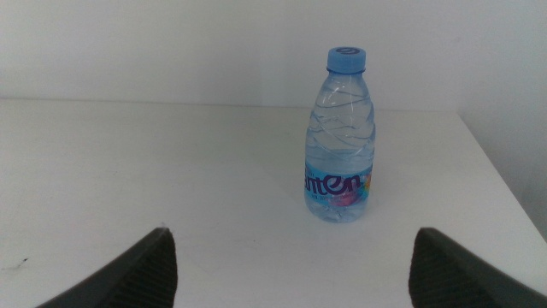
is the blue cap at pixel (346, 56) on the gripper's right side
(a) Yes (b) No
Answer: a
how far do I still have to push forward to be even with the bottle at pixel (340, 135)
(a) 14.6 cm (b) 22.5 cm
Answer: b
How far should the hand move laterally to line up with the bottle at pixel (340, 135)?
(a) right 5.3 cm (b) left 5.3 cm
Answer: a
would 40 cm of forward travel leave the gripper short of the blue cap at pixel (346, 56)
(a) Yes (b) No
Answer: b
